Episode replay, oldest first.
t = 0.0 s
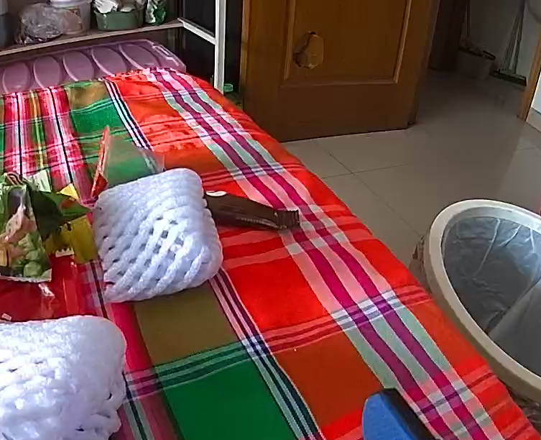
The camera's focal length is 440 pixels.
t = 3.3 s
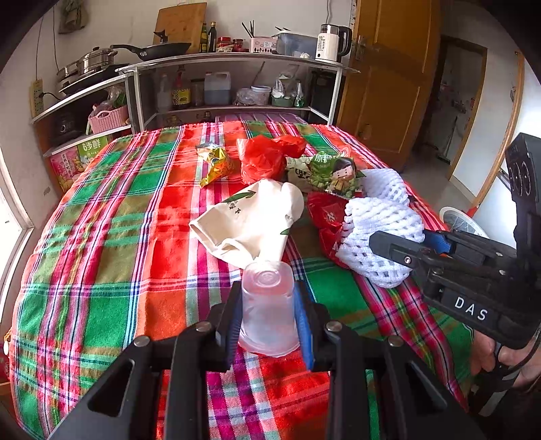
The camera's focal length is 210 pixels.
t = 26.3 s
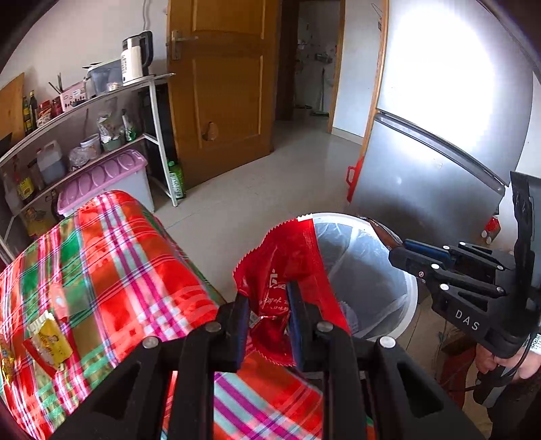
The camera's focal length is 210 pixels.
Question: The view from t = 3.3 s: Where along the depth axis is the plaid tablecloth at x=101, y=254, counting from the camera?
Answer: 6.0 in

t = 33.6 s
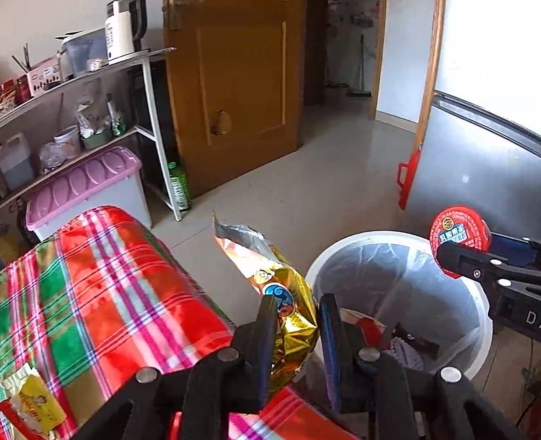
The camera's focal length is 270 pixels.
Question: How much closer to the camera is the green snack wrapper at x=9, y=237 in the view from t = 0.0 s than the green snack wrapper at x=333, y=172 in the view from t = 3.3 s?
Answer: 1.4 in

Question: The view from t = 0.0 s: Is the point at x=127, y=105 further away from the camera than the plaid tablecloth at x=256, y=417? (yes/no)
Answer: yes

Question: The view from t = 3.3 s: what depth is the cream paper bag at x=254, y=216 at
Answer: 7.0 in

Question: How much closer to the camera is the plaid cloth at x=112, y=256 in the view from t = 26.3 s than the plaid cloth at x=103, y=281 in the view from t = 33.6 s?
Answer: 1.5 in

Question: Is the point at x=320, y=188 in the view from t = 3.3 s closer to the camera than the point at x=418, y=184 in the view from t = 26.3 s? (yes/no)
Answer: yes

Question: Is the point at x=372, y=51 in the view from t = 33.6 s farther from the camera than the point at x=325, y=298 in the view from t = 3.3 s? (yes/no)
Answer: yes

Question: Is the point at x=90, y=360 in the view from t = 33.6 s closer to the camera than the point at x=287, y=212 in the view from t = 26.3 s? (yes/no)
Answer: yes

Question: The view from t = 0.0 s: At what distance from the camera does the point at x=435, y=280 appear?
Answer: 12.8 in

